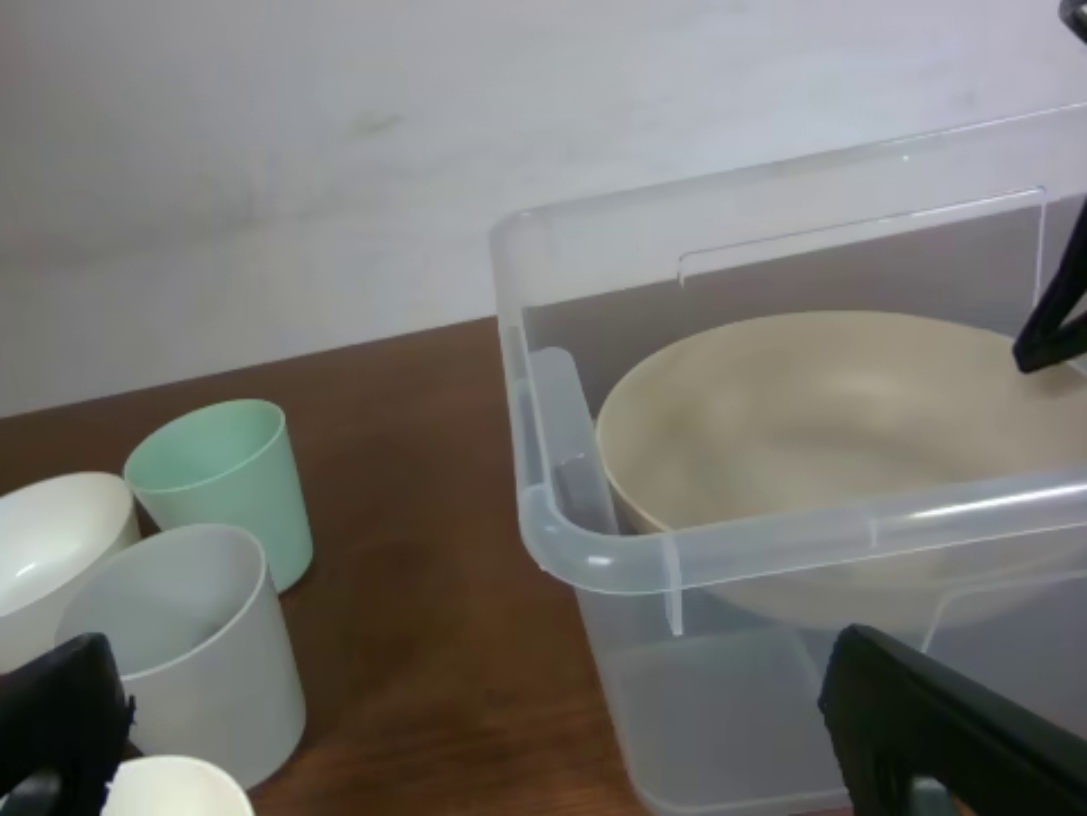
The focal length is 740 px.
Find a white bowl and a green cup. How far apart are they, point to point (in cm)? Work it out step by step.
White bowl: pixel (12, 570), depth ≈ 40.8 cm
Green cup: pixel (225, 481), depth ≈ 32.0 cm
Difference across the image ≈ 16.2 cm
Depth difference = 40.8 - 32.0 = 8.8 cm
Straight-line distance = sqrt(difference across the image^2 + depth difference^2) = sqrt(16.2^2 + 8.8^2) = 18.4 cm
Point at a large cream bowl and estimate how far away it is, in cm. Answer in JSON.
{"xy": [843, 431], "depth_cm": 36.3}
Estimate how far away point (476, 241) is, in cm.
59.3
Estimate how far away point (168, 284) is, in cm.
59.0
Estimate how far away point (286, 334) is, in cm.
61.7
